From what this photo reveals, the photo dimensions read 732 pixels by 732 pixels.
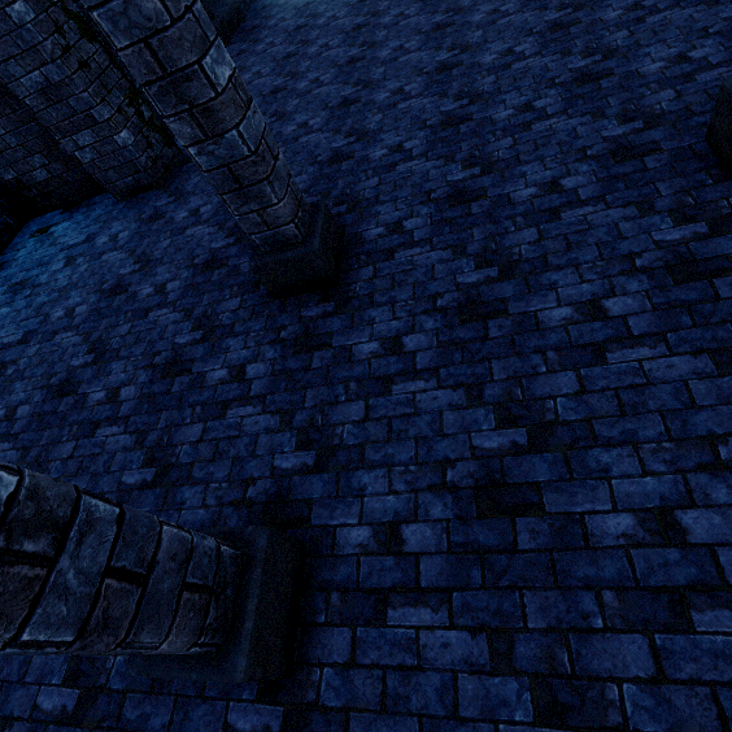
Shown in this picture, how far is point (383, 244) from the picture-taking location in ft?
13.7

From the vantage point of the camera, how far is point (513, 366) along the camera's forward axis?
291 cm

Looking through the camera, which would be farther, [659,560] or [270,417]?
[270,417]

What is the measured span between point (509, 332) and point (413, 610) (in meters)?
1.97

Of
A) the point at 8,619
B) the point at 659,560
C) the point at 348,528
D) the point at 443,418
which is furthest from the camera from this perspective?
the point at 443,418

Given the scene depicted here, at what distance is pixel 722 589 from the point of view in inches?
73.9

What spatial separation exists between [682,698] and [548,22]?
7211mm

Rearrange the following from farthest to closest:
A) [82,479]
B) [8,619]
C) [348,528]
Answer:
[82,479] > [348,528] > [8,619]

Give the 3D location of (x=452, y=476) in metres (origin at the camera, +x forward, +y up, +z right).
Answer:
(2.64, -0.72, 0.56)

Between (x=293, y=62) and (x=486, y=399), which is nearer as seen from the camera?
(x=486, y=399)

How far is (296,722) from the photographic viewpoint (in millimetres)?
2211

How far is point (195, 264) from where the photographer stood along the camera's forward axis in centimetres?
524

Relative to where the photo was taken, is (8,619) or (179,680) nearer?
(8,619)

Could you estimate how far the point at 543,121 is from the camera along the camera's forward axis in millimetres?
4374

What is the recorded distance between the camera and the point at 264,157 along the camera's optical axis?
10.7 ft

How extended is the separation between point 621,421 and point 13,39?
7943 mm

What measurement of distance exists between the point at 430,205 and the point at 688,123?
2.35 metres

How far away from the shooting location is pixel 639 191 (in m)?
3.38

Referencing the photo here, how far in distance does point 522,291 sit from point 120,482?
12.2 ft

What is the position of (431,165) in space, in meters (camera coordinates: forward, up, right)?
(4.64, 2.23, 0.74)

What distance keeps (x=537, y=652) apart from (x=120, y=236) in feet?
23.6

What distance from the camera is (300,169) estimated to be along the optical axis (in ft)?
18.6

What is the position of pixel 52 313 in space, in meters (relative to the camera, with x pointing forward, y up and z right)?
(5.84, 0.71, -4.24)
